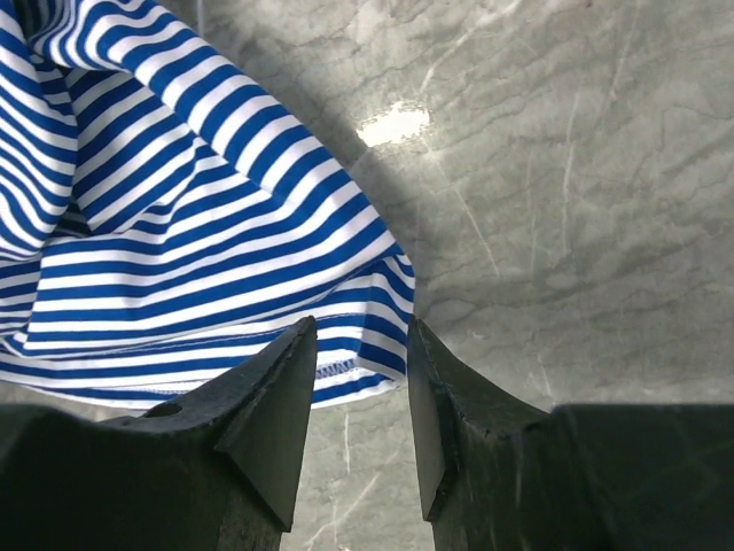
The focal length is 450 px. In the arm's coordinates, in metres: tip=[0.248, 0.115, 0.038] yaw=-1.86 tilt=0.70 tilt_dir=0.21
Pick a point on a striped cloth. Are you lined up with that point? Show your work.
Striped cloth: at (179, 220)
Where the gripper would land if lowered straight down: (366, 323)
Error right in the picture ≈ -0.081 m
Error up in the picture ≈ 0.030 m
Picture right, in the arm's axes = (cos(yaw), sin(yaw)) = (cos(-1.86), sin(-1.86)) = (-0.285, -0.958)
Picture up, in the arm's axes = (-sin(yaw), cos(yaw)) = (0.958, -0.285)
Move = error right × picture right + error up × picture up = -0.081 × (-0.285, -0.958) + 0.030 × (0.958, -0.285) = (0.052, 0.069) m
New position = tip + move = (0.248, 0.115) + (0.052, 0.069) = (0.300, 0.184) m
Length of the move = √(0.052² + 0.069²) = 0.086 m
Lined up (within 0.02 m)? 0.086 ≥ 0.02, so no
